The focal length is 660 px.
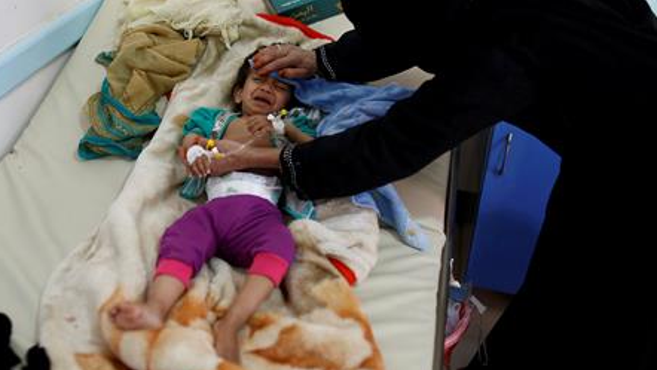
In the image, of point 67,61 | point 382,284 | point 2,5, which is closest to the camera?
point 382,284

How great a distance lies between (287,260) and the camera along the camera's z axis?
1368 mm

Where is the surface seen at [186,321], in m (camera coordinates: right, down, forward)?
(-0.26, 0.25, 1.20)

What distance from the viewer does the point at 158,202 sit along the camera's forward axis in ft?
5.16

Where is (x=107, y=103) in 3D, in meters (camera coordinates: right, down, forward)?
(-0.61, -0.22, 1.79)

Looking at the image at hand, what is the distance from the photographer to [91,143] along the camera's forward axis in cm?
172

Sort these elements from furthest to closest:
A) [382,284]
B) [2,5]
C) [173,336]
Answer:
1. [2,5]
2. [382,284]
3. [173,336]

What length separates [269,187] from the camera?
159cm

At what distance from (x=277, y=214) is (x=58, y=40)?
1.00 meters

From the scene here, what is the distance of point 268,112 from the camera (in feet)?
6.00

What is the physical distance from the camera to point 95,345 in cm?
120

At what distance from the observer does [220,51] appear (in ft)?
6.62

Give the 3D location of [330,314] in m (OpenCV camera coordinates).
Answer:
(0.00, 0.25, 1.27)

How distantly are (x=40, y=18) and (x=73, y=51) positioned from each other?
0.18 m

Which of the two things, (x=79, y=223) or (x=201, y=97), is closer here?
(x=79, y=223)

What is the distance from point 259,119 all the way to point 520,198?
92 centimetres

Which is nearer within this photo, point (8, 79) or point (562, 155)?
point (562, 155)

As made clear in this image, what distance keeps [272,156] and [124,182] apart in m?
0.44

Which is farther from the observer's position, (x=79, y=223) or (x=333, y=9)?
(x=333, y=9)

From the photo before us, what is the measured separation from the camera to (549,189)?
6.99ft

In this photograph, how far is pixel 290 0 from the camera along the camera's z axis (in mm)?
2126

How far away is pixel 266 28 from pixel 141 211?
0.79 metres

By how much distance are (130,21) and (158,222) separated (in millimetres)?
852
